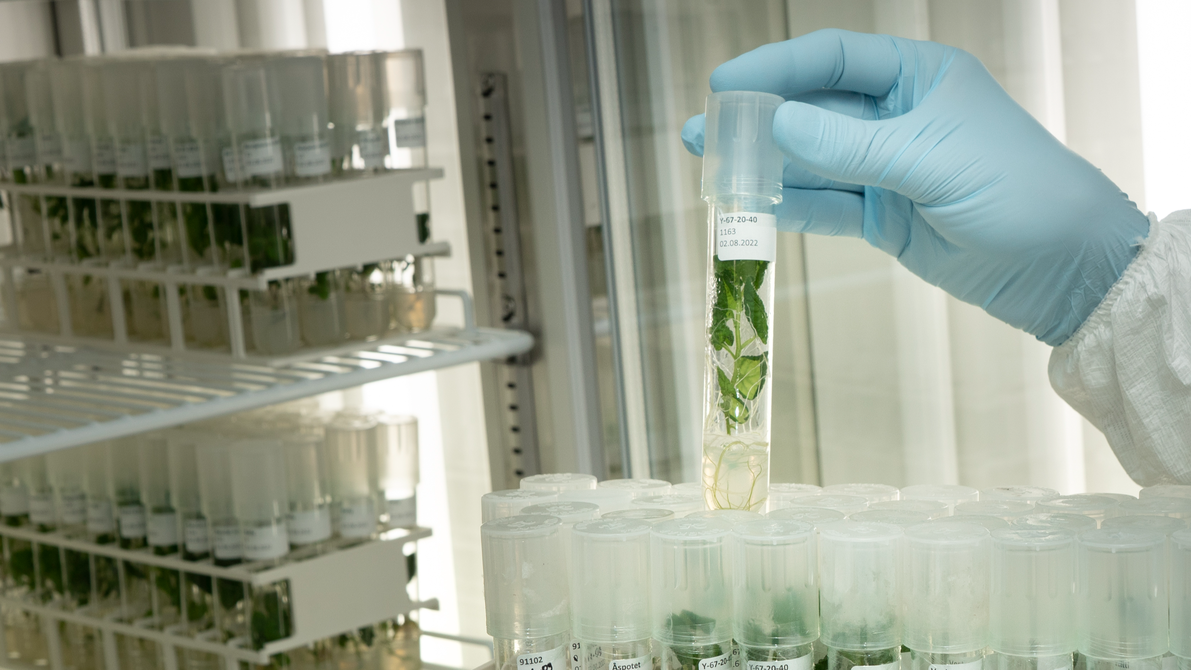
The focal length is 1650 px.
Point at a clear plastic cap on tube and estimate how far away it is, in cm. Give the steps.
Position in the image: (775, 583)
Opposite edges: (773, 519), (778, 645)
Size in the image = √((778 - 773)² + (645 - 519)²) = 126 px
Physical size ≈ 4.0 cm
Depth = focal length · physical size / size in the image = 1650 · 4.0 / 126 = 52.4 cm
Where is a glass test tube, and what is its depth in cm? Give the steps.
Position in the image: (737, 287)
Opposite edges: (734, 505), (741, 91)
Size in the image = √((741 - 734)² + (505 - 91)²) = 414 px
Physical size ≈ 14.5 cm
Depth = focal length · physical size / size in the image = 1650 · 14.5 / 414 = 57.8 cm
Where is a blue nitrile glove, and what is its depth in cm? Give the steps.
Position in the image: (940, 173)
Opposite edges: (736, 58), (1115, 280)
Size in the image = √((1115 - 736)² + (280 - 58)²) = 439 px
Physical size ≈ 18.0 cm
Depth = focal length · physical size / size in the image = 1650 · 18.0 / 439 = 67.7 cm
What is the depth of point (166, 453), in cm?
90.0
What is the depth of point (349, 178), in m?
0.890
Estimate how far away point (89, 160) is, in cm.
89.5
